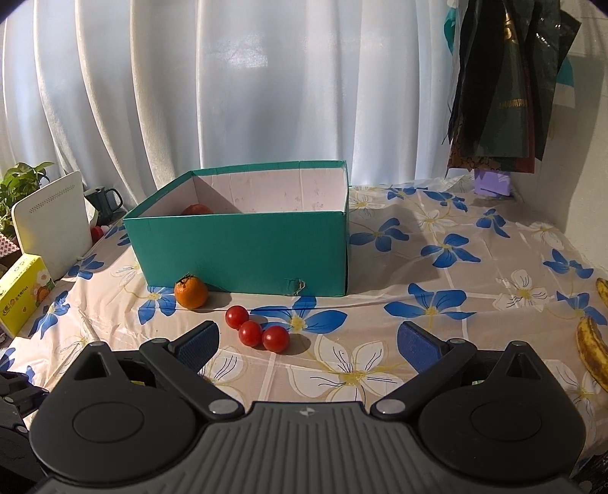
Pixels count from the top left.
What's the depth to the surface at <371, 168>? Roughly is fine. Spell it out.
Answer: Sixty-one centimetres.
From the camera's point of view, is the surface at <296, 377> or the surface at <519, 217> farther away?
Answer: The surface at <519, 217>.
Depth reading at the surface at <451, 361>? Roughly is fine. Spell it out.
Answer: Seven centimetres.
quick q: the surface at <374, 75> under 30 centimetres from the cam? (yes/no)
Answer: No.
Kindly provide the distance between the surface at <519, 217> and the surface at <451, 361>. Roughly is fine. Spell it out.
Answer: Fifty-eight centimetres.
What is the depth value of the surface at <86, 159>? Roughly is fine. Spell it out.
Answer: Fifty-five centimetres.
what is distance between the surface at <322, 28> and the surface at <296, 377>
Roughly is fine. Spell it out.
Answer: Sixty centimetres.
